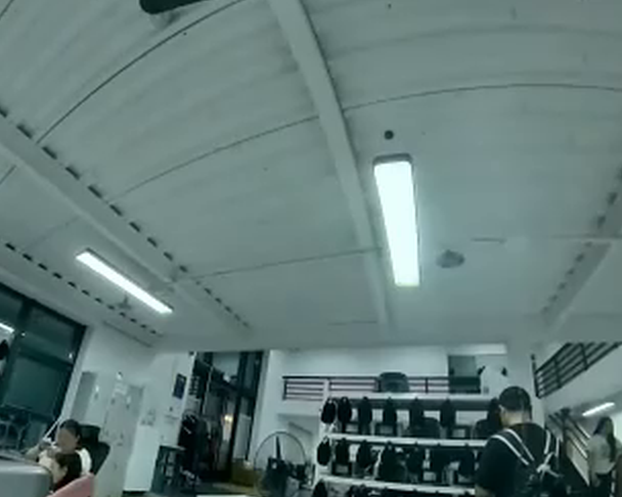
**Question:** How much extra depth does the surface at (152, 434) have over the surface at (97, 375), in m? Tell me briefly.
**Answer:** Around 0.50 m deeper.

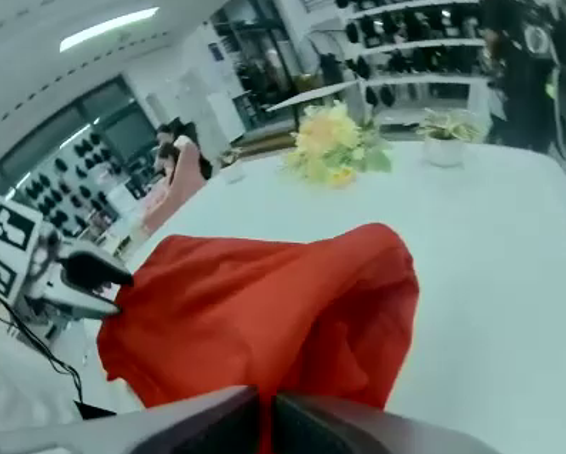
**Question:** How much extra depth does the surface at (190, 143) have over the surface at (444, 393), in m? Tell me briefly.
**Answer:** Around 1.57 m deeper.

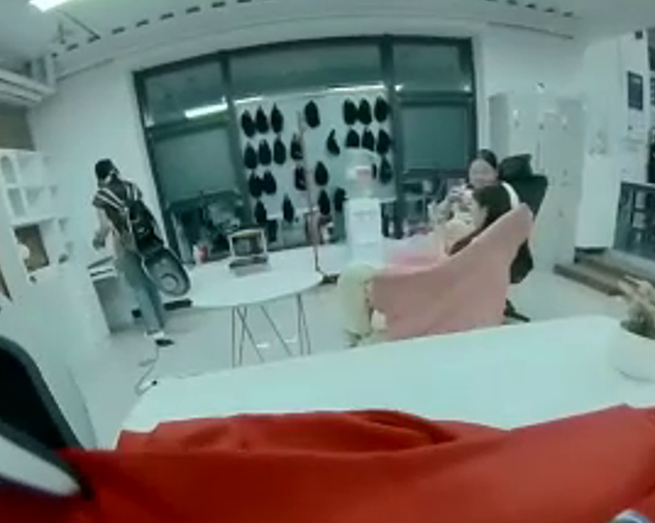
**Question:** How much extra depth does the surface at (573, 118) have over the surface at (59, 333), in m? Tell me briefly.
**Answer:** Around 0.85 m deeper.

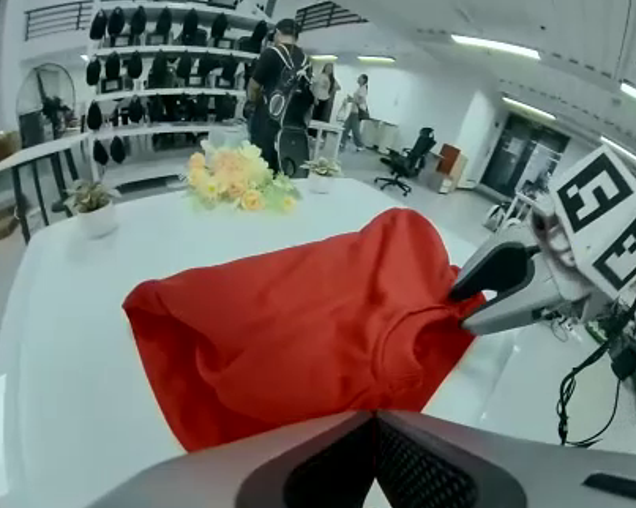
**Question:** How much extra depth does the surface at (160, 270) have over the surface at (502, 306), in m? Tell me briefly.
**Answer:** Around 0.13 m deeper.

